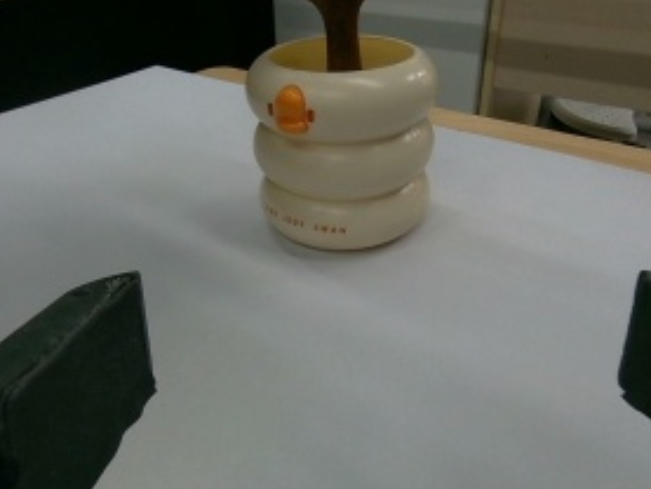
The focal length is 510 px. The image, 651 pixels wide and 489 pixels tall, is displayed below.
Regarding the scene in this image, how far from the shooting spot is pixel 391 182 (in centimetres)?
27.0

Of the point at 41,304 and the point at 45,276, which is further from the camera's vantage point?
the point at 45,276

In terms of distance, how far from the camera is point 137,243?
313mm

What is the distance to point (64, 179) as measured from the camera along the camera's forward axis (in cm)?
39.0

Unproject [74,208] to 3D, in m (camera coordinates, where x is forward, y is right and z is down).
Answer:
(0.354, -0.172, -0.025)

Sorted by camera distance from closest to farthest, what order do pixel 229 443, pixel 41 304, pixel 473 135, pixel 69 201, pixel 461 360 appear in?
pixel 229 443 < pixel 461 360 < pixel 41 304 < pixel 69 201 < pixel 473 135

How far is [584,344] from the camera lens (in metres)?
0.23

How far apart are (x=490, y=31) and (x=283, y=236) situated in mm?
1298

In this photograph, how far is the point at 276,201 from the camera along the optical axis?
292mm

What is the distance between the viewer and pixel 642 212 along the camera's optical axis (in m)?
0.32

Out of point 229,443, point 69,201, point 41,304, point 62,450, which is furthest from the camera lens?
point 69,201

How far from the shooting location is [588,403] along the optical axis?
19.8 cm

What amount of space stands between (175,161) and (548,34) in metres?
1.23

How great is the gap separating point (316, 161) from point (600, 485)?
18.4 cm

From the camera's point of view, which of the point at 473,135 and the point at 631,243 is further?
the point at 473,135

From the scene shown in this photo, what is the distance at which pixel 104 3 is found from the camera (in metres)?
1.10

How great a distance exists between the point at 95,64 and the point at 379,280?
1.07 metres

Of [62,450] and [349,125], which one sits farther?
[349,125]

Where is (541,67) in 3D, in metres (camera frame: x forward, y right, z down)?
(1.361, 0.580, -0.476)

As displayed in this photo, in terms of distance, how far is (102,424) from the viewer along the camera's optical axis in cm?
7.6

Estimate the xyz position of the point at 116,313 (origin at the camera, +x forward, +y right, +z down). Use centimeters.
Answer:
(8.0, -3.2, 1.1)

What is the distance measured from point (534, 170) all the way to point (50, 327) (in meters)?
0.36

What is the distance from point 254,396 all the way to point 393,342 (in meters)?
0.07
